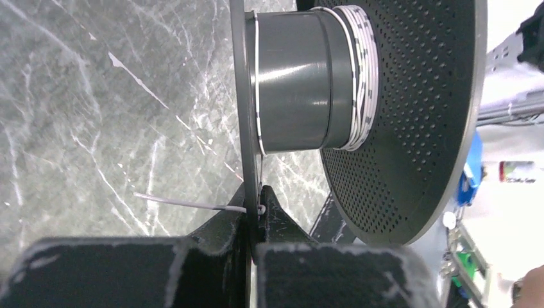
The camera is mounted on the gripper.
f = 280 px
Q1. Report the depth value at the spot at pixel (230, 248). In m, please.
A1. 0.068 metres.

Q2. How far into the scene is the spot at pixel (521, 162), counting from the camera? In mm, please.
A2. 872 millimetres.

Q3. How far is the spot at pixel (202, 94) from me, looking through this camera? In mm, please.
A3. 427 millimetres.

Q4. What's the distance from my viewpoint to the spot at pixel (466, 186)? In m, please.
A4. 0.914 metres.

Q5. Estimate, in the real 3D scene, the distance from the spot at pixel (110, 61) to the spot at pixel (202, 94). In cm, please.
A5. 12.7 centimetres.

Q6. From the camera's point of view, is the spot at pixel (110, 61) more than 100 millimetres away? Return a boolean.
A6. True

